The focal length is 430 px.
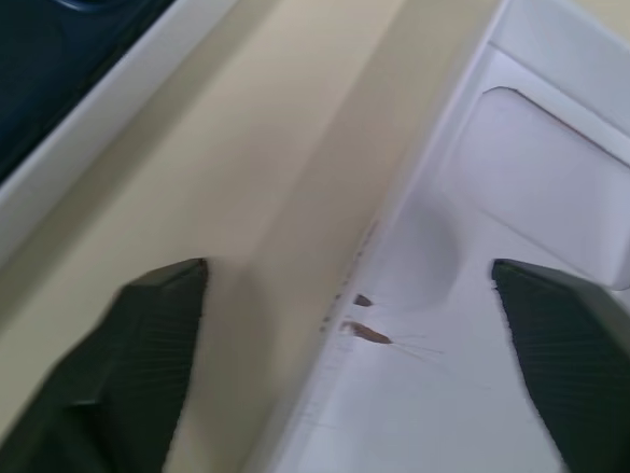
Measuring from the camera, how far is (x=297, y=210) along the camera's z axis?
11.1 cm

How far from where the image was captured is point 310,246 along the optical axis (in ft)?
0.359

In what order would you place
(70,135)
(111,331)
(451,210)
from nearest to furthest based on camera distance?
(111,331) → (70,135) → (451,210)

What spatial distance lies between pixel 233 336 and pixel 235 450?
25 millimetres

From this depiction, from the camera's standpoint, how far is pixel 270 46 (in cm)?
11.8

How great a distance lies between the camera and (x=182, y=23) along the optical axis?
0.108 m

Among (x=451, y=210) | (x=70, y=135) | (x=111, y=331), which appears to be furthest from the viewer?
(x=451, y=210)

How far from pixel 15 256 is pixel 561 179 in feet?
0.496

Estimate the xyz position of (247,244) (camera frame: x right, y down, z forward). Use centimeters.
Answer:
(-1.7, 0.2, 10.6)

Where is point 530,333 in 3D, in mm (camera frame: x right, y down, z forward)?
(43, 19, 85)

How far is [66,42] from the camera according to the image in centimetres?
9.2

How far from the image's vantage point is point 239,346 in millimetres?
99

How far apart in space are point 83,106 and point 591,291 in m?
0.107

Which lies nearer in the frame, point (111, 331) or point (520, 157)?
point (111, 331)

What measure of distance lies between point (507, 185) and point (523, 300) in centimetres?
5.2

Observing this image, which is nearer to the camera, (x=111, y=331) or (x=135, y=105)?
(x=111, y=331)

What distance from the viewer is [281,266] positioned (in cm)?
10.6

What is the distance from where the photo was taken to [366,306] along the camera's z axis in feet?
0.348

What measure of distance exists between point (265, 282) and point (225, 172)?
0.030 meters

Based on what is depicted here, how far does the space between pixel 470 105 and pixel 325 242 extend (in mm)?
64

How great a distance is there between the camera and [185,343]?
8.0 cm

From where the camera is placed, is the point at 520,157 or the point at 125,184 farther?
the point at 520,157

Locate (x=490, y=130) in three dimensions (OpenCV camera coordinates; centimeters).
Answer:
(5.4, -3.3, 13.1)
